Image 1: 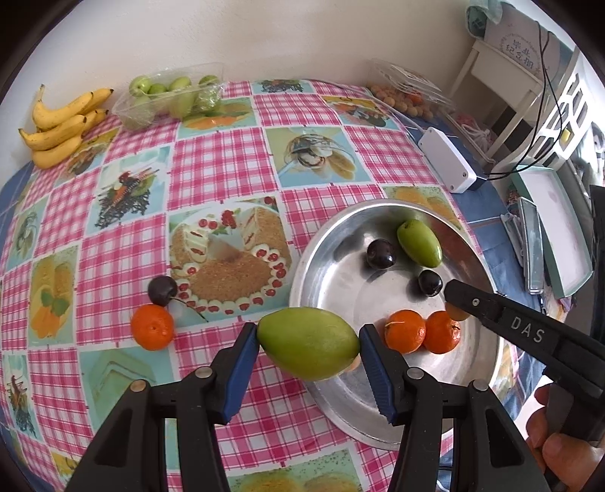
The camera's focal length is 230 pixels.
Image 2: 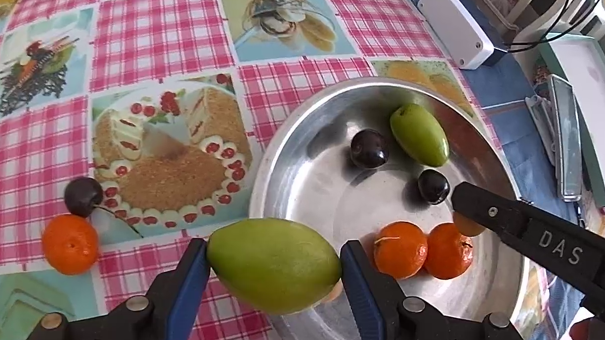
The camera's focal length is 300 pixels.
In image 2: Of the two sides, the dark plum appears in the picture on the left.
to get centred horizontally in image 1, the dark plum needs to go right.
